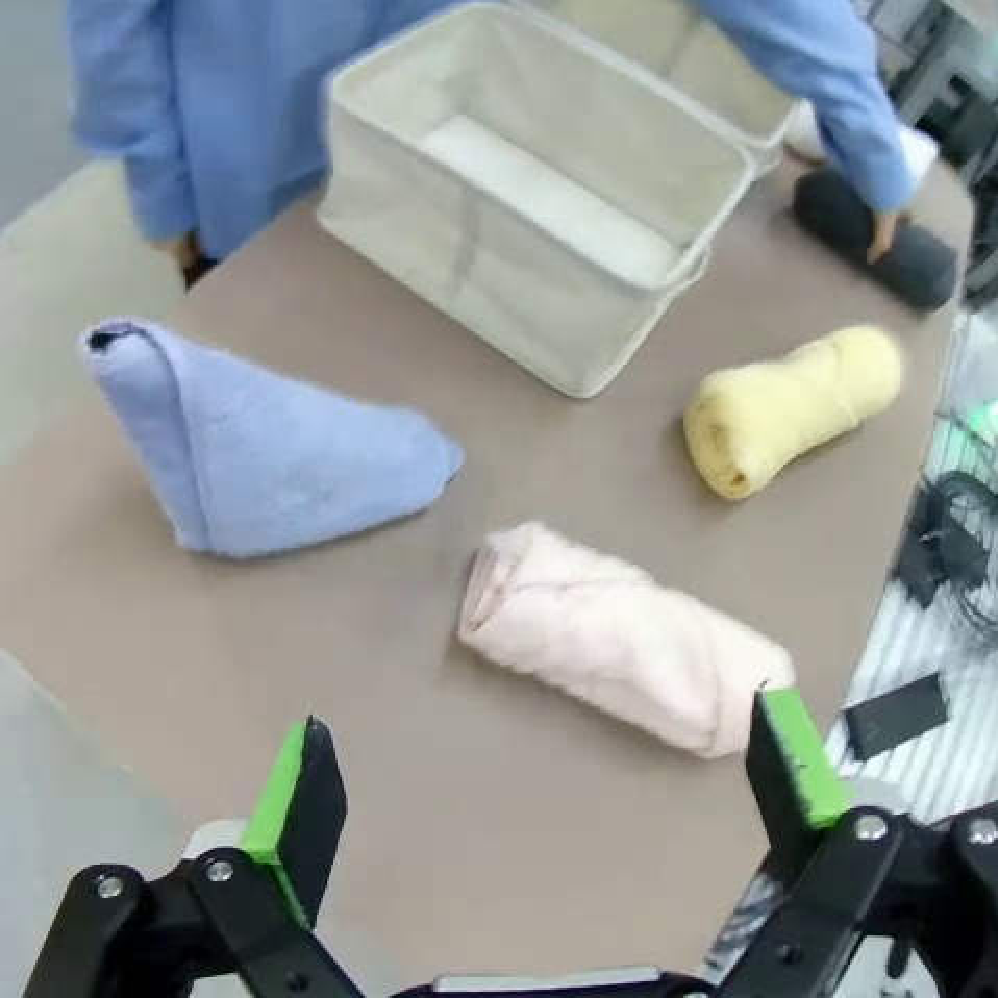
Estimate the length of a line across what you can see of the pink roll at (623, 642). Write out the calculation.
True size ≈ 8.6 cm
Endpoints: (594, 706), (653, 579)
Apparent size = √((653 - 594)² + (706 - 579)²) = 140 px
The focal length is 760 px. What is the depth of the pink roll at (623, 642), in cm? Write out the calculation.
Distance = focal length × true size / apparent size = 760 × 8.6 / 140 = 46.7 cm
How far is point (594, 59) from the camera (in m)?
0.544
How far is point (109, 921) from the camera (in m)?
0.084
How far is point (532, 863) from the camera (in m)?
0.448
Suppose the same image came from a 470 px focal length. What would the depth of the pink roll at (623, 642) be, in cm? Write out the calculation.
Distance = focal length × true size / apparent size = 470 × 8.6 / 140 = 28.9 cm
